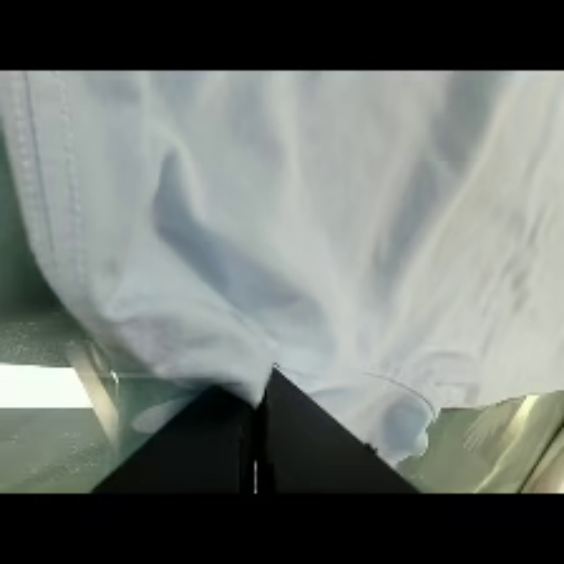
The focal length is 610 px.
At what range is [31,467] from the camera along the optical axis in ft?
0.550
